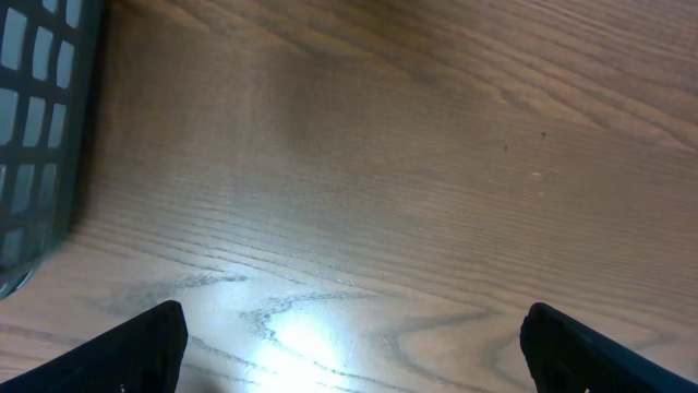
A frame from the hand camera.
At what distance from the camera does pixel [311, 170] appear in inches? Answer: 11.2 inches
what depth is pixel [564, 369] at
(Unit: inches) Answer: 3.1 inches
Estimate the true distance between pixel [564, 369] and pixel [20, 147]. (Unit: inches) Answer: 9.7 inches
How far from the camera would you say pixel [20, 147] is in inches? Answer: 7.0 inches
